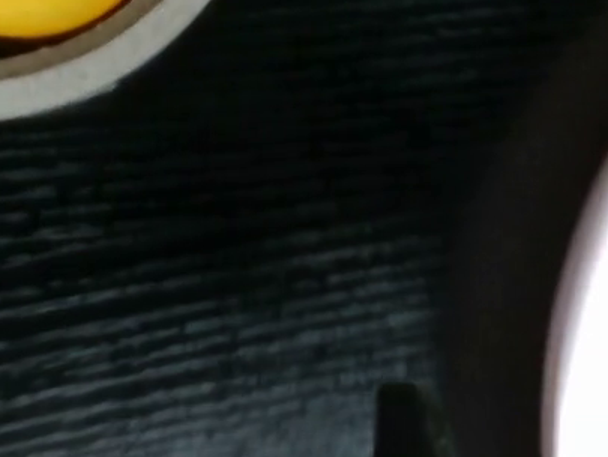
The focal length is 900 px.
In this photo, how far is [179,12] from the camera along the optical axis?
0.132 metres

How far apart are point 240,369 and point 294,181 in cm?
3.3

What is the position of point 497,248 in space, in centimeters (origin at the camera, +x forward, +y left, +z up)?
(16.0, -3.4, -0.4)

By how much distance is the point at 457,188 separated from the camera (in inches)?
6.22

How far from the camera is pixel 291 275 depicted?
15.2cm

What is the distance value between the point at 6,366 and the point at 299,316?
1.87 inches

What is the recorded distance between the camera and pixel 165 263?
0.146 metres

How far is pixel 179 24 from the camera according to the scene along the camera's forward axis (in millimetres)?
132

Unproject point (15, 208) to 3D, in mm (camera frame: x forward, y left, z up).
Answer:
(140, 45, 3)

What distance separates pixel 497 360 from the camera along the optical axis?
161 mm

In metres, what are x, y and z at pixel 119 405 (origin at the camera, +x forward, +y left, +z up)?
(0.145, 0.030, -0.028)

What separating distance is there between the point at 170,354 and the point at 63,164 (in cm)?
3.5

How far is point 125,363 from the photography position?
14.5 centimetres

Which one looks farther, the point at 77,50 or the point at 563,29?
the point at 563,29

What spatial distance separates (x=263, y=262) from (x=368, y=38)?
0.042 m

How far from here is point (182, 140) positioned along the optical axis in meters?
0.146

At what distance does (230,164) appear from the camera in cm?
14.8

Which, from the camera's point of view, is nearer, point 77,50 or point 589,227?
point 77,50

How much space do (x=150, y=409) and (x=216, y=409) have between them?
49 millimetres

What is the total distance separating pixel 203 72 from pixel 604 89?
0.236 ft
